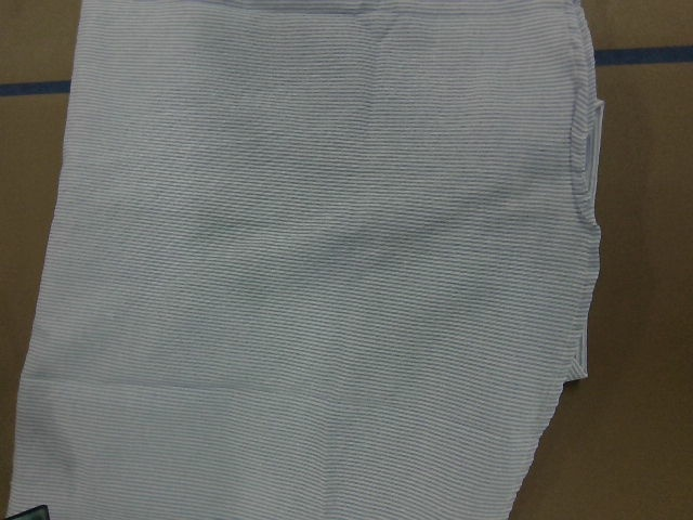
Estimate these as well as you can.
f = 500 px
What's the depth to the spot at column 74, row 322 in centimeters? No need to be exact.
35
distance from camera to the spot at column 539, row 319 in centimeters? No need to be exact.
29
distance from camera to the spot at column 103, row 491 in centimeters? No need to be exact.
34
